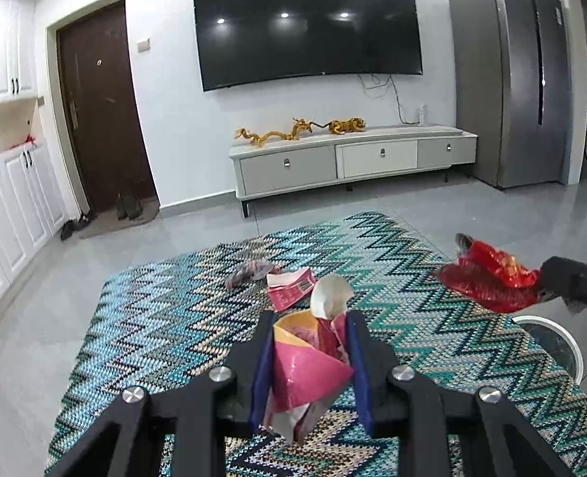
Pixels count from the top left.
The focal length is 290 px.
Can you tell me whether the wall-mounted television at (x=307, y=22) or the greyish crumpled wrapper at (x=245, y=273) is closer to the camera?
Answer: Going with the greyish crumpled wrapper.
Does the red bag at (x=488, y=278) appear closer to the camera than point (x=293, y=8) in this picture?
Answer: Yes
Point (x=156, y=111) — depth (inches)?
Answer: About 66.8 inches from the camera.
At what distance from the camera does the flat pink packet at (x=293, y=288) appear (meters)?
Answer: It's about 0.400 meters away.
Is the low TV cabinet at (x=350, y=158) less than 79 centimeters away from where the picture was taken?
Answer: No
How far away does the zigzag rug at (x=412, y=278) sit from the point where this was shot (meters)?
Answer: Maybe 0.406 meters.
